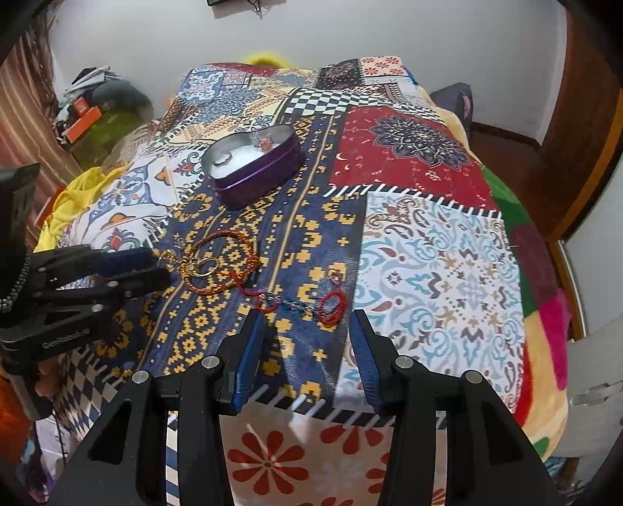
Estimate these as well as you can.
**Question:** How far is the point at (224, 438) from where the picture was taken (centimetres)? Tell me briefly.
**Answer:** Roughly 9.4 cm from the viewpoint.

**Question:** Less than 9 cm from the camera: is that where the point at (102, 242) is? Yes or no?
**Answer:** no

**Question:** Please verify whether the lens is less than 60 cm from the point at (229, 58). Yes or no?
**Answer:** no

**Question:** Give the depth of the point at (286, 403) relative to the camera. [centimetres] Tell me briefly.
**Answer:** Close to 10.5 cm.

